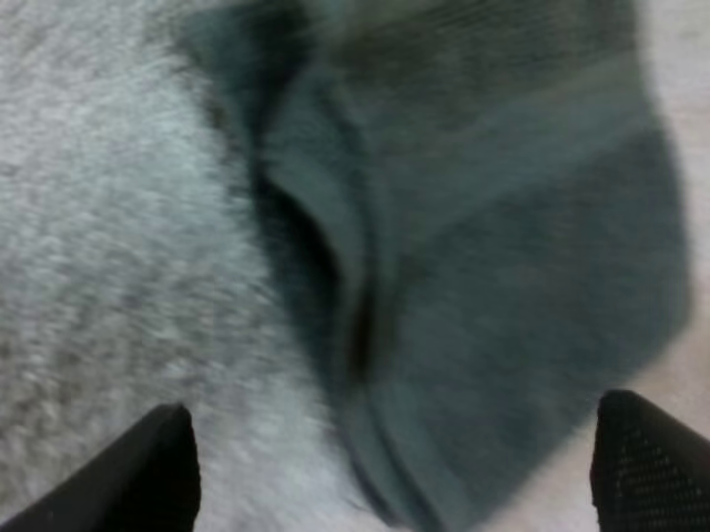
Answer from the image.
Q1. I'm trying to figure out if the spot at <300, 387> or the spot at <457, 375> is closer to the camera. Which? Tell me briefly.
A1. the spot at <300, 387>

Q2. As seen in the photo, which lies farther from the camera: the spot at <388, 146> or the spot at <103, 64>? Tell me briefly.
A2. I'd go with the spot at <388, 146>.

Q3. Ranking the folded towel located at <477, 255> and the spot at <260, 454> by distance from the camera, which comes out farther? Tell me briefly.
A3. The folded towel located at <477, 255>, it's more distant.

Q4. What depth would a depth sensor at the camera report for the spot at <240, 508>? Give it in centimeters. Tell me briefly.
A4. That's 14.8 cm.

